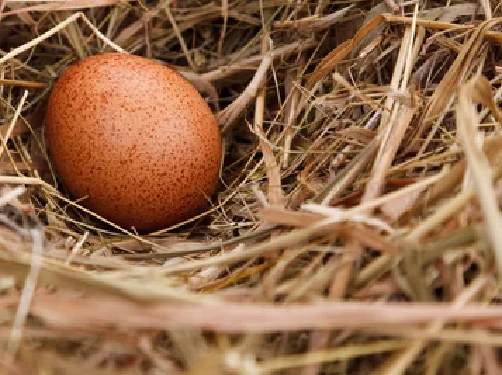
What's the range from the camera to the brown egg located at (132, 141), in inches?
12.6 in
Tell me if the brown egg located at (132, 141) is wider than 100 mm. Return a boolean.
false
